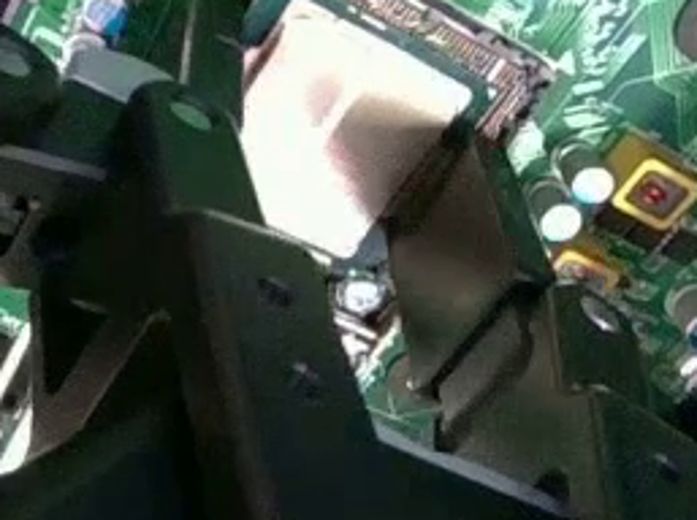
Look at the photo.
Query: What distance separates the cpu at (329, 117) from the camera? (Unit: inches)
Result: approx. 6.0 in
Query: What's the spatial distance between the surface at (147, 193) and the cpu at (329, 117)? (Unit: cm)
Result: approx. 5.6 cm
